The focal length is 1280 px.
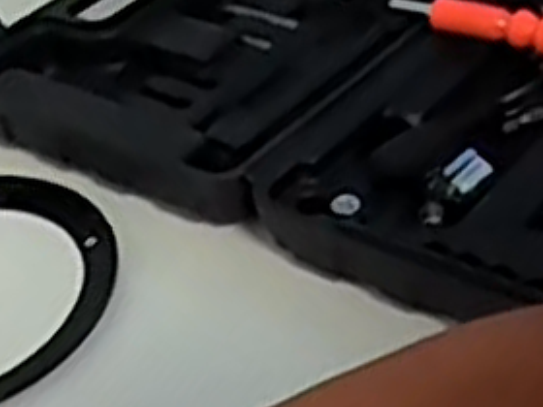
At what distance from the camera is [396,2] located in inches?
21.72

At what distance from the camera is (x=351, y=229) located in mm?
446

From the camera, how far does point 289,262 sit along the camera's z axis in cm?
48.3

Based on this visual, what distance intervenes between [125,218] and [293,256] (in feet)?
0.243

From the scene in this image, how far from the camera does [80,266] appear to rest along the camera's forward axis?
19.76 inches

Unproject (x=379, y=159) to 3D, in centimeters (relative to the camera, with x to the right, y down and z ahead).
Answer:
(4.1, -1.7, 48.6)

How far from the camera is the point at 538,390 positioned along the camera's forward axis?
25.8 centimetres

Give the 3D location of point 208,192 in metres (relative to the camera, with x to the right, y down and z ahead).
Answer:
(-0.023, -0.004, 0.485)

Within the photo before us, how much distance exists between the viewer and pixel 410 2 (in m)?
0.547

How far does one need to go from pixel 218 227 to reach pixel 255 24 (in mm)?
137

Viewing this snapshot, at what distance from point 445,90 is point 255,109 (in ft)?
0.276

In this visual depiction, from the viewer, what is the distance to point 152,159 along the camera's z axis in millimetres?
493

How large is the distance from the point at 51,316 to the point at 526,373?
25.9 centimetres

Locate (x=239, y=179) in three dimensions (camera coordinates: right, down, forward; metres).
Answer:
(-0.011, -0.009, 0.479)

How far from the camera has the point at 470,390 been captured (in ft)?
0.829

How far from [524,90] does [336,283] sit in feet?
0.434

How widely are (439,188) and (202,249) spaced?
9.5 cm

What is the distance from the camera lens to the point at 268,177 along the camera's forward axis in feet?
1.559
